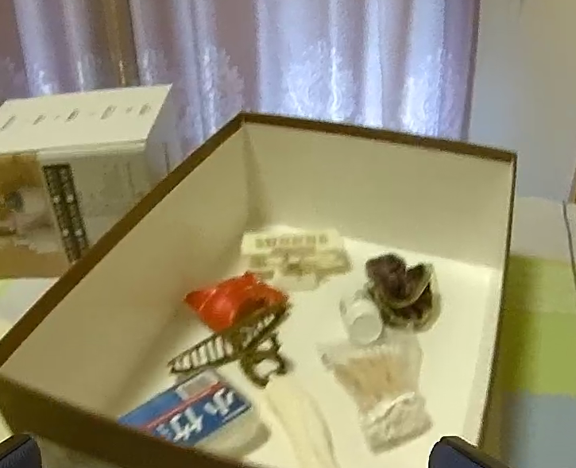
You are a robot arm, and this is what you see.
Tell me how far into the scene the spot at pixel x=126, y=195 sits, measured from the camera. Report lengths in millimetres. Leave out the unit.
476
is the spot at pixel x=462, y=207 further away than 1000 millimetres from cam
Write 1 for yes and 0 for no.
0
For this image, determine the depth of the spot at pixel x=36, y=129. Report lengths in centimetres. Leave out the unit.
48.8
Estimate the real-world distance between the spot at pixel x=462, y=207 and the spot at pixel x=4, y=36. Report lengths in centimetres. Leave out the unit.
145.4
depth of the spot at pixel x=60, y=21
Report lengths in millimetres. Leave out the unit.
1412
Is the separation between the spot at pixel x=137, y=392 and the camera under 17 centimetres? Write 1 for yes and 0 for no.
0
